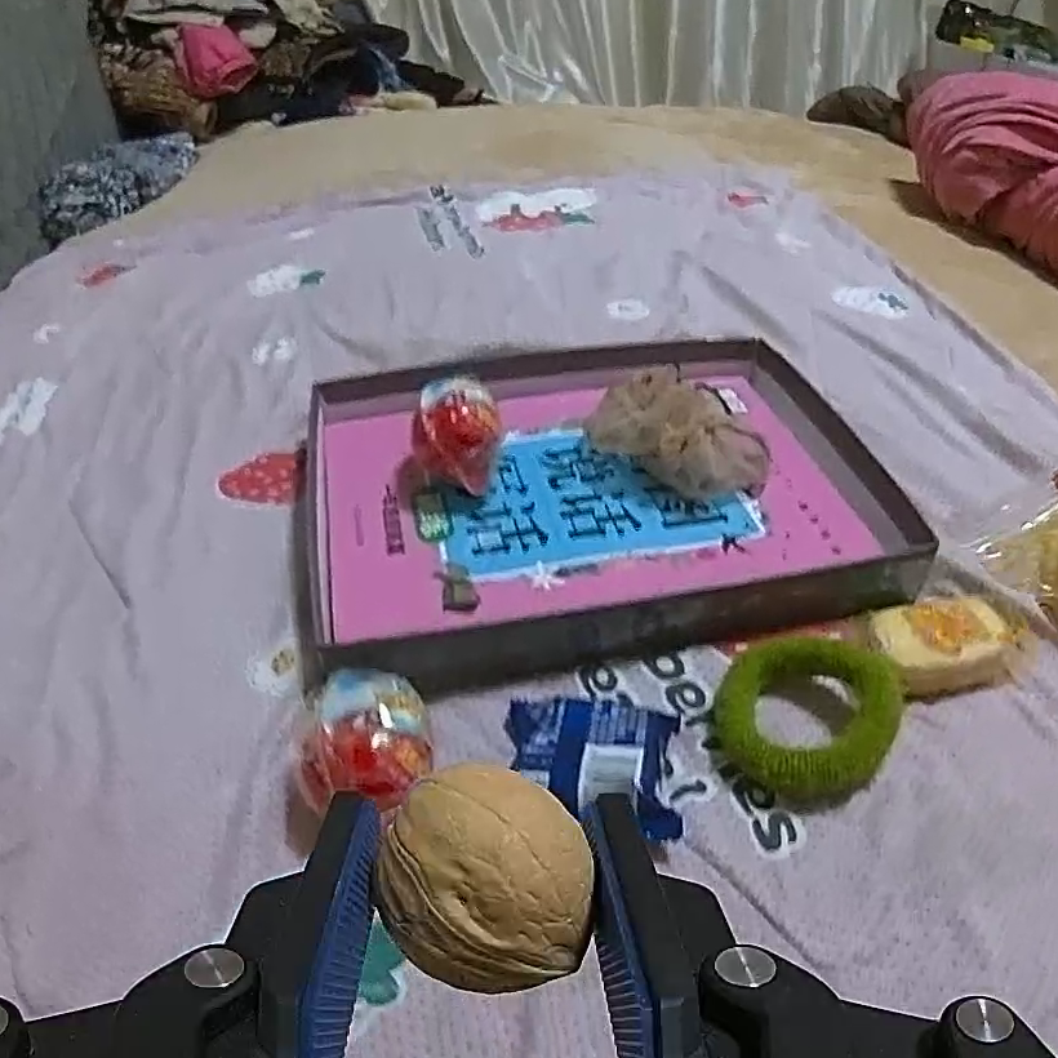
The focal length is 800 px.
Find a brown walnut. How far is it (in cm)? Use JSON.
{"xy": [485, 878], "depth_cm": 9.9}
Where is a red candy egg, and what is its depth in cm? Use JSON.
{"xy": [457, 430], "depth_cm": 41.0}
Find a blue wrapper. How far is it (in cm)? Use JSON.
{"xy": [592, 746], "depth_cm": 29.2}
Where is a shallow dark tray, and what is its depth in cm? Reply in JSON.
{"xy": [838, 462], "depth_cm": 43.4}
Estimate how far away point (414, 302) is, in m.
0.607
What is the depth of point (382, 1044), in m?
0.226
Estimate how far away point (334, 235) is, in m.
0.749
